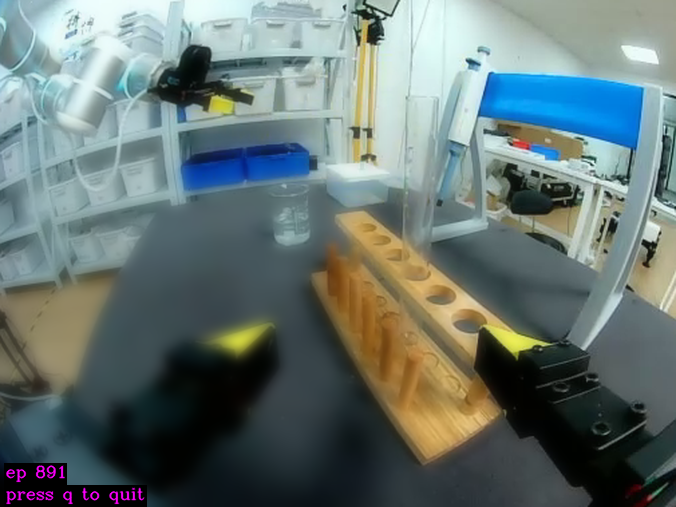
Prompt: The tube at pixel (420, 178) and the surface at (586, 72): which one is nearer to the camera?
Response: That would be the tube at pixel (420, 178).

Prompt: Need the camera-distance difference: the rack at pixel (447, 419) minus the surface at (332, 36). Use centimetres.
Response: Roughly -128.2 cm.

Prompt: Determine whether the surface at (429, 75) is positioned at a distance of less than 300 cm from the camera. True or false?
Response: True

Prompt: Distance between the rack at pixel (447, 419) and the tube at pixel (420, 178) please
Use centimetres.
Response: My estimate is 16.5 cm.

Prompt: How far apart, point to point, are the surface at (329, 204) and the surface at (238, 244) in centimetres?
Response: approx 23.1 cm

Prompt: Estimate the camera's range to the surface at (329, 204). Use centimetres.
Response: 59.9 cm or so.

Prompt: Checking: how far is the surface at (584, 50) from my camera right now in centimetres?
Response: The surface at (584, 50) sits about 233.7 cm away.

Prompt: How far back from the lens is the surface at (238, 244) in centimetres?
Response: The camera is 44.4 cm from the surface at (238, 244).

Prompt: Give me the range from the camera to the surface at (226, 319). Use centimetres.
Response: That's 28.8 cm.

